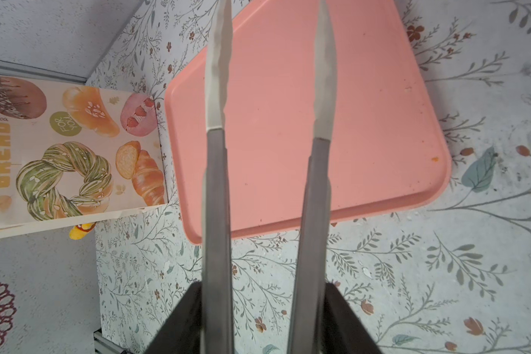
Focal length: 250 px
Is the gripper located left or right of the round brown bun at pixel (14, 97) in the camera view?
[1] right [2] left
1
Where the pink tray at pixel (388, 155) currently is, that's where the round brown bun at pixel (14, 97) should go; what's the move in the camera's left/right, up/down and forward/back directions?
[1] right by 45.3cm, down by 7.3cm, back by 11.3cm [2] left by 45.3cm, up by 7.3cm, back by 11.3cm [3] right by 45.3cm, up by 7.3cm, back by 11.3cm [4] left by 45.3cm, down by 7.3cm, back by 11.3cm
1
